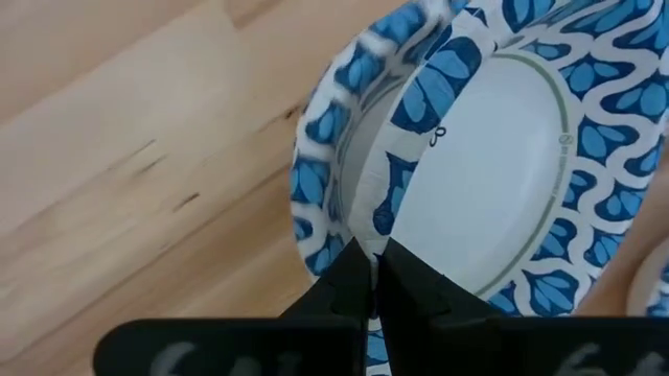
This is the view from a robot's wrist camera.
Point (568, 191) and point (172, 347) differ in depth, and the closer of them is point (172, 347).
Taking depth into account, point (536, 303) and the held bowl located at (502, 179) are 71 mm apart.
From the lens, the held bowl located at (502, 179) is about 179 mm away.
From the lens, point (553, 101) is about 175 mm away.
